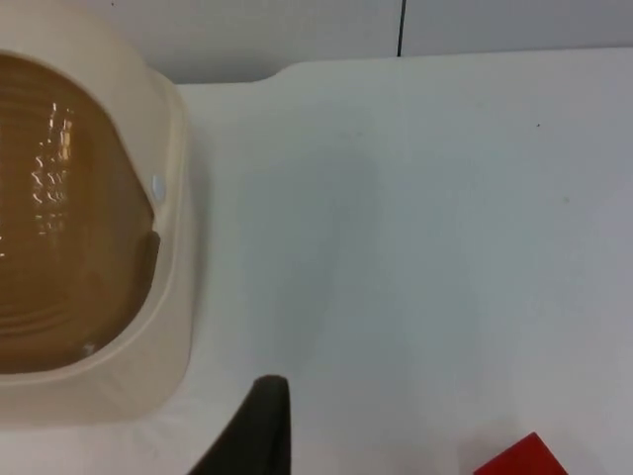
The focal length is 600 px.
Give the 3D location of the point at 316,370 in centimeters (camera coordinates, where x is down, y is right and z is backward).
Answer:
(9.1, 0.0, -47.0)

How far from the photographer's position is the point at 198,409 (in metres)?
0.46

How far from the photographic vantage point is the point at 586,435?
435mm

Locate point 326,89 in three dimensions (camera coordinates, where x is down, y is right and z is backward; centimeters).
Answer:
(-17.7, 1.2, -64.8)

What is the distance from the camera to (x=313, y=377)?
18.37 inches

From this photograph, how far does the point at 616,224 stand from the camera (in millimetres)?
535

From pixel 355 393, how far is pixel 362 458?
48 millimetres

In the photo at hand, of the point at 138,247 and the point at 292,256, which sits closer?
the point at 138,247

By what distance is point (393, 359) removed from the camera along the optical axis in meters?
0.47

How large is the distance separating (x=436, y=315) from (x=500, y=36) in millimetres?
339

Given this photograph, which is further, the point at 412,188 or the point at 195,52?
the point at 195,52

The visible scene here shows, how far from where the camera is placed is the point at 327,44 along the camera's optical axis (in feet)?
2.13

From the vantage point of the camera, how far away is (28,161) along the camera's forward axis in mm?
309

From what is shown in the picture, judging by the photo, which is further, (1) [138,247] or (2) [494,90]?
(2) [494,90]

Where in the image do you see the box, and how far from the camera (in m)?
(173, 327), 0.408 m

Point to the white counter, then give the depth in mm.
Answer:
(414, 247), 530 mm

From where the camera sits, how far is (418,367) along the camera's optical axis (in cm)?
46.8

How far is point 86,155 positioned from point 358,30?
1.299 feet

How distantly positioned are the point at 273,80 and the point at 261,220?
7.47 inches
